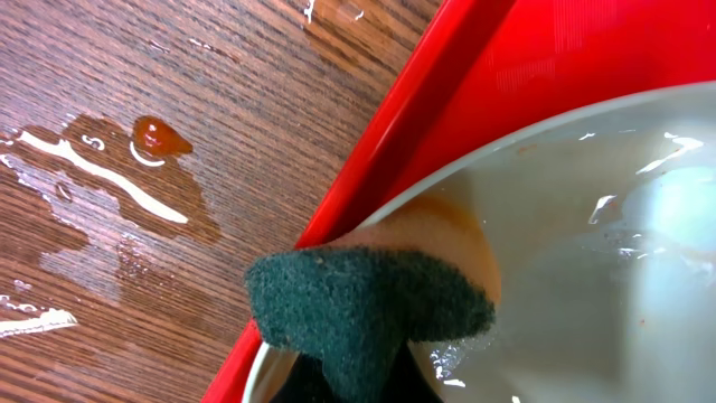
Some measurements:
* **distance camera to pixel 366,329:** 6.6 cm.
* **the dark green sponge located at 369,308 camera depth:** 6.6 cm.
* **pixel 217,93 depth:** 8.0 cm.
